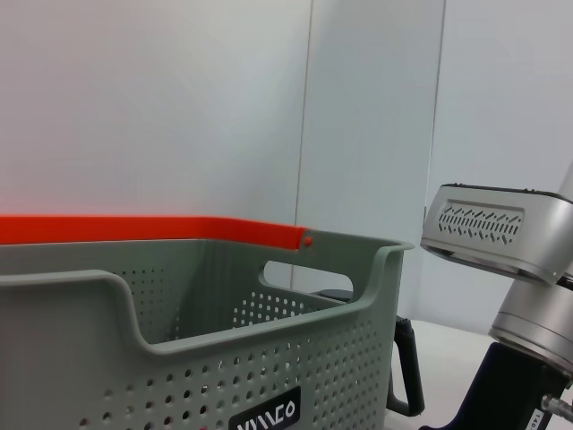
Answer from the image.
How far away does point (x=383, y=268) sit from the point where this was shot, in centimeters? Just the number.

37.6

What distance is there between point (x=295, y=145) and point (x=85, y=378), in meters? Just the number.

0.516

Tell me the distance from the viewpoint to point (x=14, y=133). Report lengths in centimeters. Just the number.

44.0

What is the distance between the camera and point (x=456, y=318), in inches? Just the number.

37.9

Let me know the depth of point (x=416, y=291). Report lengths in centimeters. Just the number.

100.2

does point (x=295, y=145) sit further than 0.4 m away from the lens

yes

